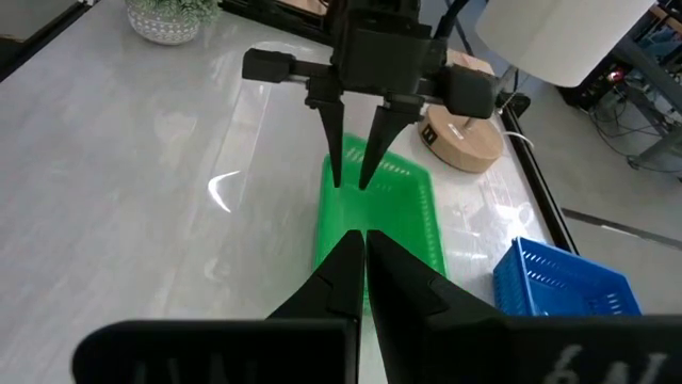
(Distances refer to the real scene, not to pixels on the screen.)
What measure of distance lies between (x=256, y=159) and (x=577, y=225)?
234.3 centimetres

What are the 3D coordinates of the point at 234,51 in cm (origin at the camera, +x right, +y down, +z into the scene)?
(-15.8, -21.1, 52.5)

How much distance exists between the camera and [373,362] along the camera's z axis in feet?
1.033

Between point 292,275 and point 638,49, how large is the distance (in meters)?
4.153

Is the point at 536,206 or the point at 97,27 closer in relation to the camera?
the point at 97,27

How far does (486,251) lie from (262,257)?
0.285 m

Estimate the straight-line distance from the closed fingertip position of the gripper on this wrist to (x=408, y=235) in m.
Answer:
0.261

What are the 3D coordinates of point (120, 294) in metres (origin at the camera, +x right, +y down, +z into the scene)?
(-0.175, 0.083, 0.277)

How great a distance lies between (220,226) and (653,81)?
401.4cm

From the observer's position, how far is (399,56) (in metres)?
0.191

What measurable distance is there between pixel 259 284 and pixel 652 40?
171.25 inches

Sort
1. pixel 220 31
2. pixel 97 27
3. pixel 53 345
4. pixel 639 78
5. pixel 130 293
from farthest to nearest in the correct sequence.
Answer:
pixel 639 78
pixel 220 31
pixel 97 27
pixel 130 293
pixel 53 345

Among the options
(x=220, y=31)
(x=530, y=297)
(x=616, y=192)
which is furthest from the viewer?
(x=616, y=192)

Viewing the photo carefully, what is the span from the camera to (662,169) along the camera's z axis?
3041mm

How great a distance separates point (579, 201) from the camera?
231.4 cm

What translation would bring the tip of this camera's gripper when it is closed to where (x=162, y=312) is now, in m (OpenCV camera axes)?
(-0.153, 0.079, 0.170)

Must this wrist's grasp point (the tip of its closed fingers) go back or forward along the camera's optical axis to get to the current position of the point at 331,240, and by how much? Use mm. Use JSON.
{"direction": "forward", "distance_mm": 241}

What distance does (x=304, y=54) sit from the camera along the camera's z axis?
586 mm

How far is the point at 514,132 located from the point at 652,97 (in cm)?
362.3

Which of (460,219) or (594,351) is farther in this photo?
(460,219)

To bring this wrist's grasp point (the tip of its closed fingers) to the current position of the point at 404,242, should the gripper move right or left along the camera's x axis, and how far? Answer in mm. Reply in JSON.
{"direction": "right", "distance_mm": 56}

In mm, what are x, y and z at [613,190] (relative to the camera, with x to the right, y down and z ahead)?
(2022, -9, 2548)

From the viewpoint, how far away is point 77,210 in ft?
1.001

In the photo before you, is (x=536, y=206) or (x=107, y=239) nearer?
(x=107, y=239)

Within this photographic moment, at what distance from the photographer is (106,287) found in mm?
277

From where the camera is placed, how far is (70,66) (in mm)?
400

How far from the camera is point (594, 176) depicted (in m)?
2.596
